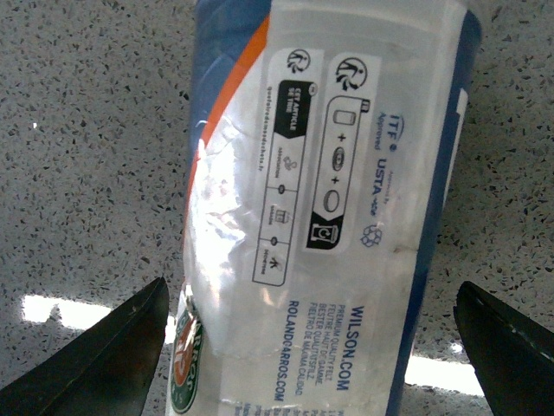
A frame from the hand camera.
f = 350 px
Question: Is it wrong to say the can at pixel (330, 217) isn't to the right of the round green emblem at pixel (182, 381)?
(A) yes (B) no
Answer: A

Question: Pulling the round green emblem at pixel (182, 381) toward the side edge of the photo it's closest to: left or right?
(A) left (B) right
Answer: A

